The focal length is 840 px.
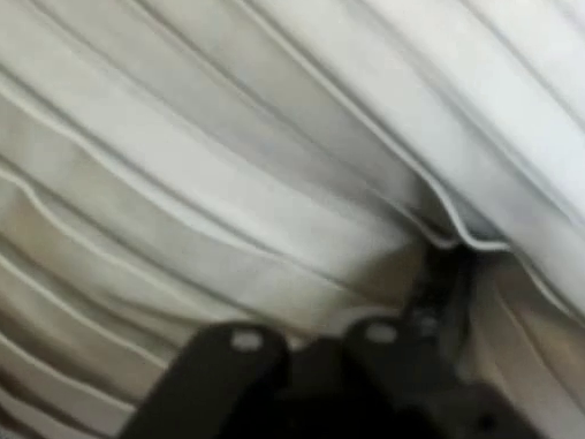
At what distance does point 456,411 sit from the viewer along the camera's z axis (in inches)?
3.81

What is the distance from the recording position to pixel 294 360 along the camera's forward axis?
0.120 meters

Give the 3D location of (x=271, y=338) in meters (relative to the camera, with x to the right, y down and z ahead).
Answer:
(-0.003, 0.017, 0.121)

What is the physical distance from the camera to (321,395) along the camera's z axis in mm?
115

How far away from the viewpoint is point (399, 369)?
0.376 feet

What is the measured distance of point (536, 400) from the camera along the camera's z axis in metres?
0.166

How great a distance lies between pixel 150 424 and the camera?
0.105m

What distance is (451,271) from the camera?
149 millimetres

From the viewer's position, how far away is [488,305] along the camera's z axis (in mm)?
170

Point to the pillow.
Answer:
(311, 58)
